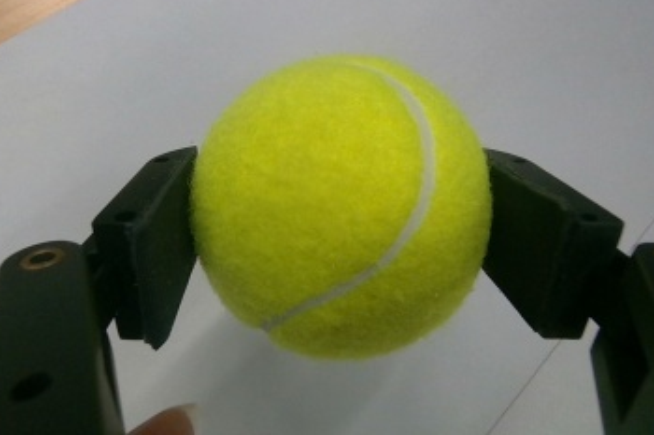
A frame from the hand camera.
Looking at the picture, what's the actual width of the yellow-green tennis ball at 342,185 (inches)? Roughly 2.7 inches.
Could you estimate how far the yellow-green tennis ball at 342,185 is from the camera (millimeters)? Roughly 78 millimeters.
